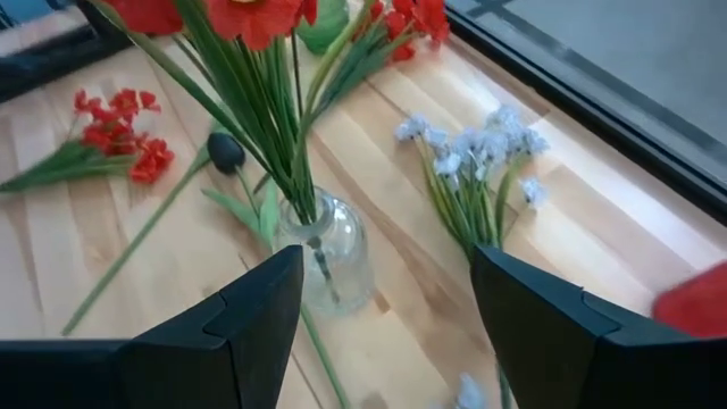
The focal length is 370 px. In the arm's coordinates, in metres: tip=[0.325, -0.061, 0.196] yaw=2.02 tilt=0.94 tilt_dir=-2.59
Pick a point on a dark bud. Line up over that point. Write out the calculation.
Dark bud: at (225, 150)
Where the gripper would land: (411, 371)
Gap right in the image ~ -0.176 m
Gap up in the image ~ 0.205 m
Image right, in the arm's axes = (cos(yaw), sin(yaw)) = (cos(2.02), sin(2.02)) = (-0.434, 0.901)
Image up, in the arm's axes = (-sin(yaw), cos(yaw)) = (-0.901, -0.434)
Move = gap right * image right + gap up * image up = -0.176 * (-0.434, 0.901) + 0.205 * (-0.901, -0.434) = (-0.108, -0.248) m
New position = tip + move = (0.325, -0.061) + (-0.108, -0.248) = (0.217, -0.309) m
Distance to move = sqrt((-0.108)**2 + (-0.248)**2) = 0.270 m
Lined up already (within 0.02 m)? 0.270 >= 0.02, so no
